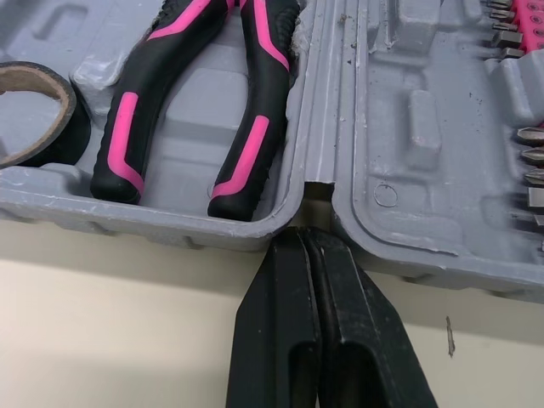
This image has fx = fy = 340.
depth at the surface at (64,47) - 12.5cm
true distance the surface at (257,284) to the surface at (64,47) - 11.8cm
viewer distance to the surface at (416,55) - 13.0cm
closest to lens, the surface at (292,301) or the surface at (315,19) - The surface at (292,301)
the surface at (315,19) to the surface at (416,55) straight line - 4.3cm
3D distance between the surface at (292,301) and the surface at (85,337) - 6.4cm
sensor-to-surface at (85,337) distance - 9.1cm
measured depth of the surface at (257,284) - 7.6cm
